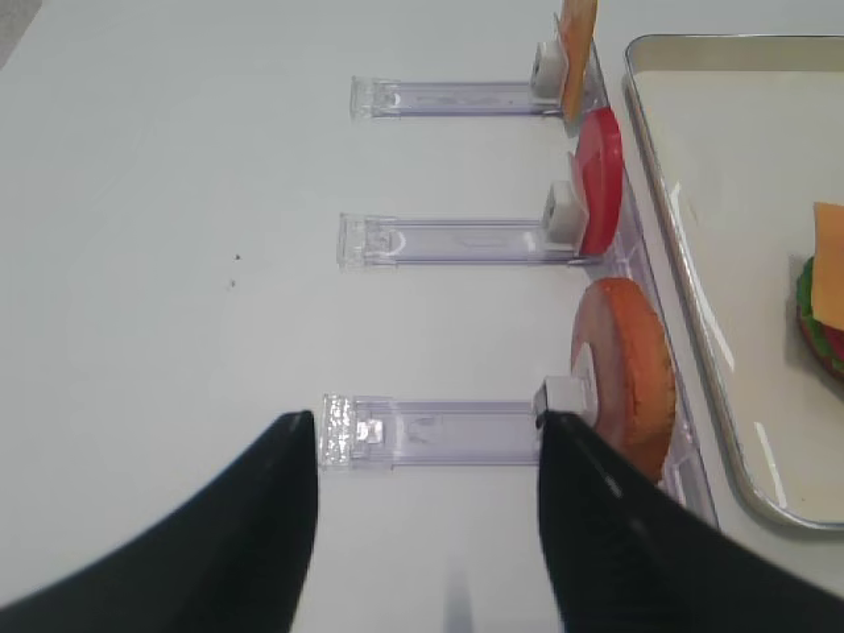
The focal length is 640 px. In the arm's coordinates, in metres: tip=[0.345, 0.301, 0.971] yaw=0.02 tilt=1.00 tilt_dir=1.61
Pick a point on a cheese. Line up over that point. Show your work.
Cheese: pixel (824, 293)
Spot straight below the gripper: (439, 622)
Gap right in the image ≈ 0.197 m
Gap up in the image ≈ 0.140 m
Image right, in the arm's axes = (cos(yaw), sin(yaw)) = (cos(0.02), sin(0.02)) = (1.000, 0.020)
Image up, in the arm's axes = (-sin(yaw), cos(yaw)) = (-0.020, 1.000)
Move = gap right * image right + gap up * image up = 0.197 * (1.000, 0.020) + 0.140 * (-0.020, 1.000) = (0.194, 0.144) m
Target = tip + move = (0.345, 0.301) + (0.194, 0.144) = (0.539, 0.445) m
Length of the move = sqrt(0.194^2 + 0.144^2) = 0.242 m
Lined up before moving (within 0.02 m)? 0.242 >= 0.02, so no
